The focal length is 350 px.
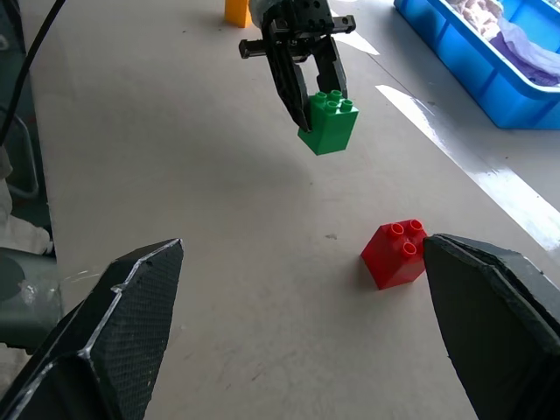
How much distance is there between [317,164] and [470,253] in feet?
0.735

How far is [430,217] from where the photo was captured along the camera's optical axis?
0.930ft

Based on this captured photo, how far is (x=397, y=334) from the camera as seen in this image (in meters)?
0.211

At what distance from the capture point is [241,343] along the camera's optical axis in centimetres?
19.1

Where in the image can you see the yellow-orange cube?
(237, 11)

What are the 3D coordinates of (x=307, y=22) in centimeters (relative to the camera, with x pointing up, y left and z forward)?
(14.1, -2.3, 26.0)

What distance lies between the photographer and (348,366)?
0.634 ft

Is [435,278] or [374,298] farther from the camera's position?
[374,298]

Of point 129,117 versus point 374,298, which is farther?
point 129,117

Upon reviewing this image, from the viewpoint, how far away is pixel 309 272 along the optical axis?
0.751 feet

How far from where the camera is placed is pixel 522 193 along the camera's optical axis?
326 mm

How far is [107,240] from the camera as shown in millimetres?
220

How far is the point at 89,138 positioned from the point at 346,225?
0.698ft

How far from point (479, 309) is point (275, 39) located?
0.824ft

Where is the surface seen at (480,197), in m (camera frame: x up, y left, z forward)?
(0.011, -0.185, 0.313)

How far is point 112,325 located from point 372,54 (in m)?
0.480

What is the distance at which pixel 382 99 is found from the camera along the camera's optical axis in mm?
391

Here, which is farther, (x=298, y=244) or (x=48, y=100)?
(x=48, y=100)
